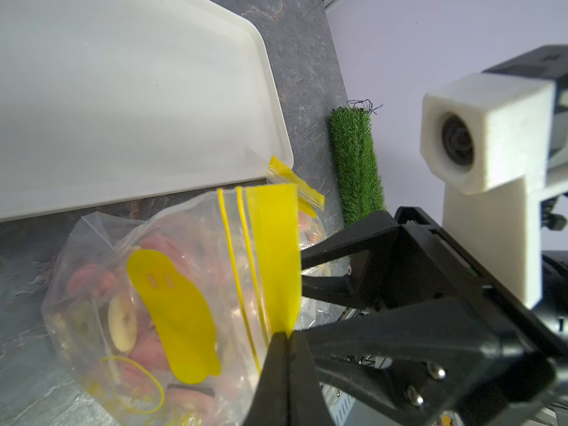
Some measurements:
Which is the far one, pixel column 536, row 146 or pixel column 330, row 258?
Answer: Pixel column 330, row 258, it's more distant.
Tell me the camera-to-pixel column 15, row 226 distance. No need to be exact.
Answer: Approximately 17 centimeters.
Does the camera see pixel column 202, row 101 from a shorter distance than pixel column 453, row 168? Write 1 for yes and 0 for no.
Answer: 0
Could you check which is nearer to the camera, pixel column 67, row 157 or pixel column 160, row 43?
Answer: Looks like pixel column 67, row 157.
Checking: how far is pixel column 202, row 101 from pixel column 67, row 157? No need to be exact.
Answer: I get 15 centimeters.
